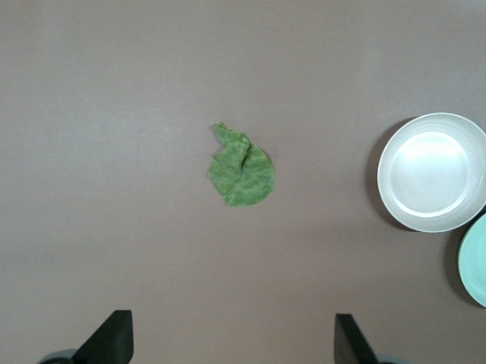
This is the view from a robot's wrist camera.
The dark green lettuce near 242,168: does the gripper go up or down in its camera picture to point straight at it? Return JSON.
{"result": "up"}
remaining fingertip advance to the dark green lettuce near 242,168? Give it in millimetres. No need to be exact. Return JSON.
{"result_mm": 425}
